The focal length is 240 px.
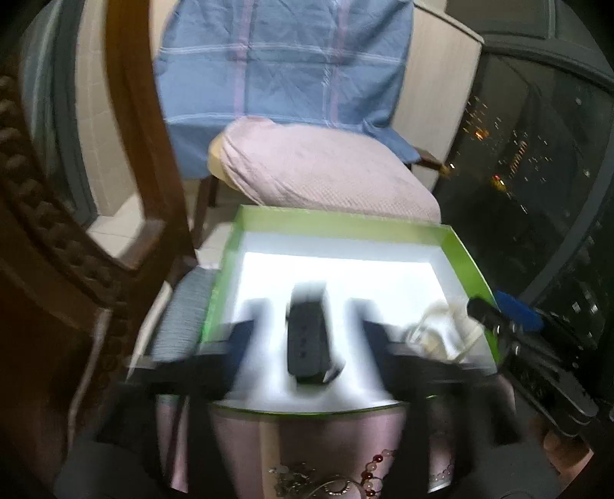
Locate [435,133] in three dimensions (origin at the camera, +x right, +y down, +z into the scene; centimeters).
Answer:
(57.6, -49.7, 85.9)

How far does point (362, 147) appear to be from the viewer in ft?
1.509

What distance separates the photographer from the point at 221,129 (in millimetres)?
613

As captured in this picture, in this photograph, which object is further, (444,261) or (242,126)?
(242,126)

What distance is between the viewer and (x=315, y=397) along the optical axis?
0.175m

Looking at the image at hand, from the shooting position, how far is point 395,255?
0.299 metres

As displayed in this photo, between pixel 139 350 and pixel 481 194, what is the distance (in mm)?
1122

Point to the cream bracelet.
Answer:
(441,330)

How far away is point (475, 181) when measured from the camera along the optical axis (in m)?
0.817

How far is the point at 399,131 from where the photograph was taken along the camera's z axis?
86.6 centimetres

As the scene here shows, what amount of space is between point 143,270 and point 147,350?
69mm

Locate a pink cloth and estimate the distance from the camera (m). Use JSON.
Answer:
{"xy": [307, 441], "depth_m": 0.142}

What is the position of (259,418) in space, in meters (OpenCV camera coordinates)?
(-0.039, 0.144, 0.152)

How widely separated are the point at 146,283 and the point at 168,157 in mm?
104

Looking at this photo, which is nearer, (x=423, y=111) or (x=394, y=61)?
(x=394, y=61)

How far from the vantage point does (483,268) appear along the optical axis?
2.455ft

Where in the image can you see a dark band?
(307, 338)

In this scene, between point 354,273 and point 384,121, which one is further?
point 384,121

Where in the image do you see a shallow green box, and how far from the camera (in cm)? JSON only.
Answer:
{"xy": [345, 219], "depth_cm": 26.1}

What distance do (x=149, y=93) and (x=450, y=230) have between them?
0.359 m

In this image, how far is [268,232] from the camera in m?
0.268
